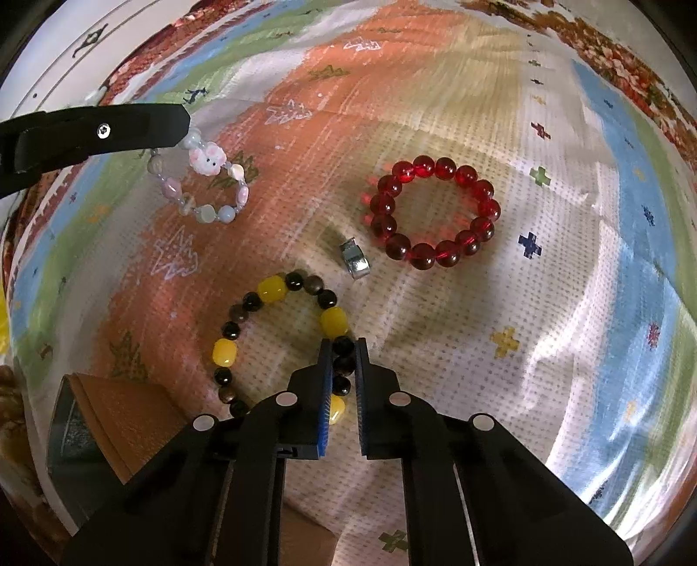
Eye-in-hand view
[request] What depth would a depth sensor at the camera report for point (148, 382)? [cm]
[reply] 12.6 cm
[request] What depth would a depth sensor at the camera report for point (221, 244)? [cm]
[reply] 14.5 cm
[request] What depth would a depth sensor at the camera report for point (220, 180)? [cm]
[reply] 16.0 cm
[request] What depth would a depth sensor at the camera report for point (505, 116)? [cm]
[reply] 15.2 cm
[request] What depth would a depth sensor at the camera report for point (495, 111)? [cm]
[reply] 15.5 cm
